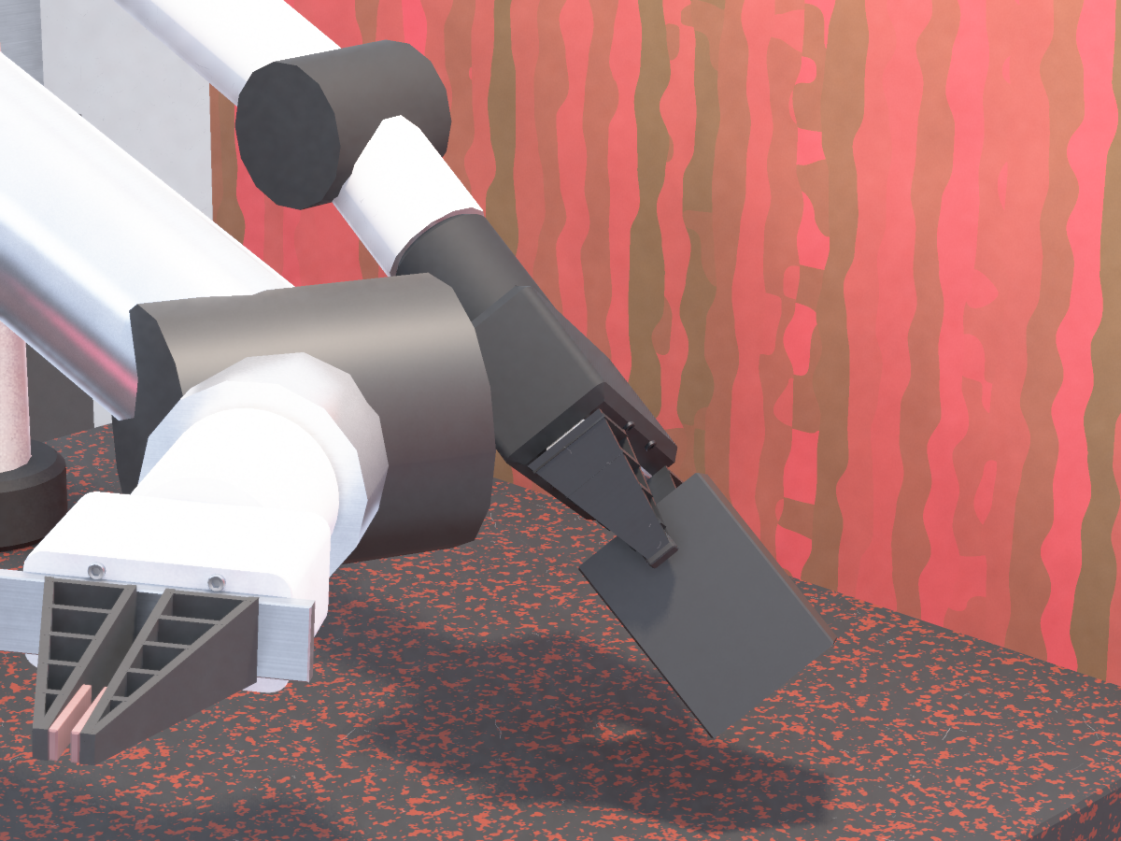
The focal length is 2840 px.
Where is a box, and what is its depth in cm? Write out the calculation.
Location: (711, 607)
Opposite edges: (645, 653), (770, 554)
Apparent size = √((770 − 645)² + (653 − 554)²) = 159 px
Actual size ≈ 6.0 cm
Distance = focal length × actual size / apparent size = 2840 × 6.0 / 159 = 107.2 cm
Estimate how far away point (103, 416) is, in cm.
390.0
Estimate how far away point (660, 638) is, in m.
1.060
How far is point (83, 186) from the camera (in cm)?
97.1
